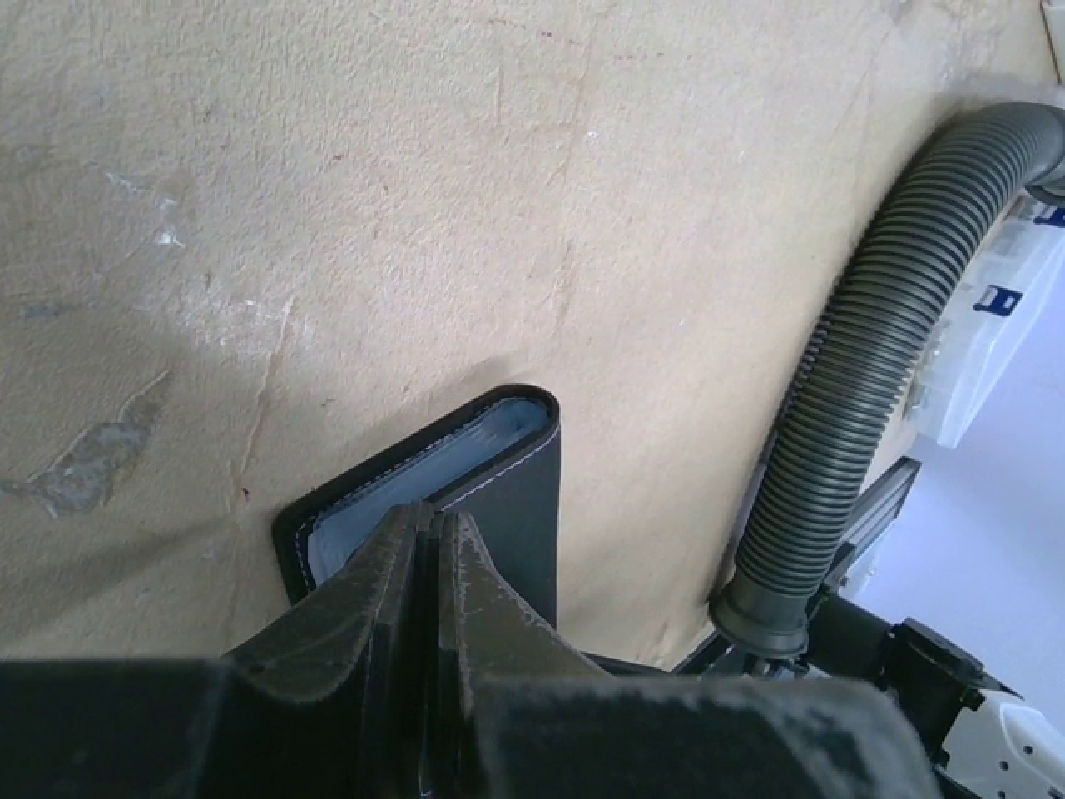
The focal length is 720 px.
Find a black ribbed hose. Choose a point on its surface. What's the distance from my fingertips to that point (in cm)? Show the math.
Where the fingertips would meet: at (432, 521), depth ≈ 14.8 cm
Black ribbed hose: at (1015, 145), depth ≈ 35.0 cm
Forward = object depth - fingertip depth = 35.0 - 14.8 = 20.2 cm
Right of the fingertips ≈ 27.8 cm
Down from the fingertips ≈ -15.1 cm
Total distance = √(forward² + right² + down²) = √(20.2² + 27.8² + (-15.1)²) = 37.5 cm
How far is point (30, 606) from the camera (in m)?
0.122
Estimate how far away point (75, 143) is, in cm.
9.9
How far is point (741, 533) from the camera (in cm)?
41.6
